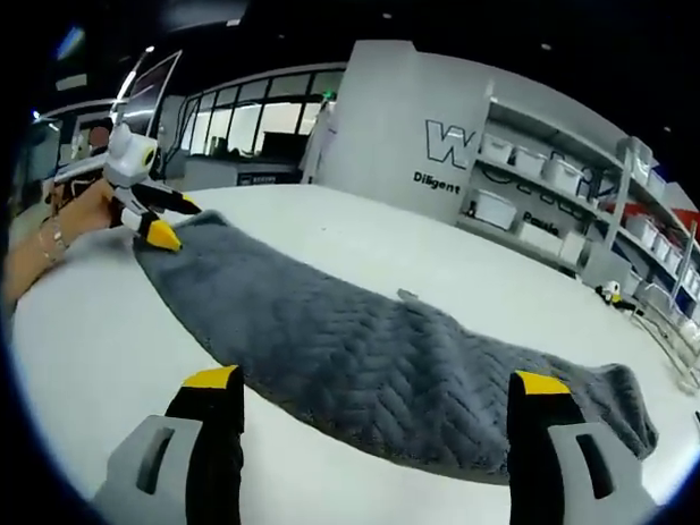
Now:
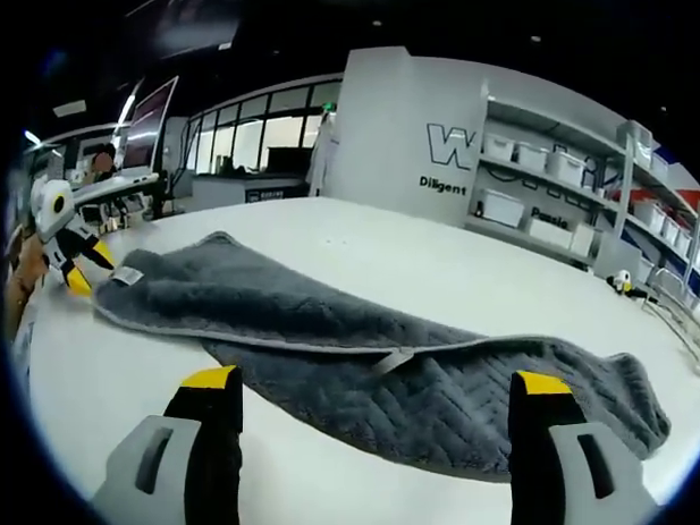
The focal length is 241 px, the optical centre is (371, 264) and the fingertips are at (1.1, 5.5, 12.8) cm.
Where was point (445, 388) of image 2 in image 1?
[451, 388]
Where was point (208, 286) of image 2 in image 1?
[200, 268]
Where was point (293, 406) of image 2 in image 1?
[295, 407]
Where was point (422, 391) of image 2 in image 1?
[428, 391]
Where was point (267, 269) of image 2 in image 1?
[262, 253]
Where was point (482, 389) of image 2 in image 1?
[486, 391]
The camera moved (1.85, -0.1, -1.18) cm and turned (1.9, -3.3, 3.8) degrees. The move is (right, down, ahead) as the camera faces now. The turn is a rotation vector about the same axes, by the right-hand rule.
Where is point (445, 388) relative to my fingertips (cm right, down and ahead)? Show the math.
Same point in image 1: (451, 388)
Lens distortion: too large to triangulate
Depth ≈ 16.0 cm
Right of the camera ≈ 5.6 cm
Down from the camera ≈ 9.4 cm
Offset = (right, down, depth) − fingertips = (5.6, 9.4, 16.0) − (1.1, 5.5, 12.8) = (4.5, 3.9, 3.2) cm
Between the fingers? no
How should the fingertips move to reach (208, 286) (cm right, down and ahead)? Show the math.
Same point in image 1: (200, 268)
Lens distortion: too large to triangulate
Depth ≈ 19.1 cm
Right of the camera ≈ -15.6 cm
Down from the camera ≈ 2.0 cm
Offset = (right, down, depth) − fingertips = (-15.6, 2.0, 19.1) − (1.1, 5.5, 12.8) = (-16.7, -3.5, 6.3) cm
Between the fingers? no
